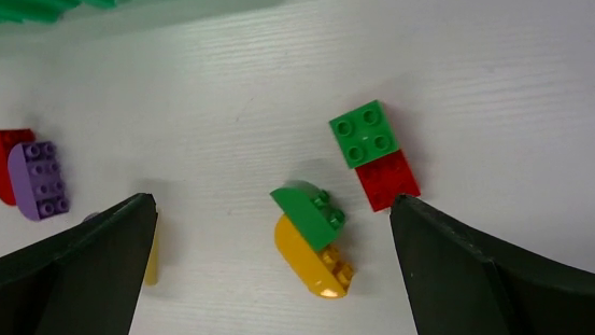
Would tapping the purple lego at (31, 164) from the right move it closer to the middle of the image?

no

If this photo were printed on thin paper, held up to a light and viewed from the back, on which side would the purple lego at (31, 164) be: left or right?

right

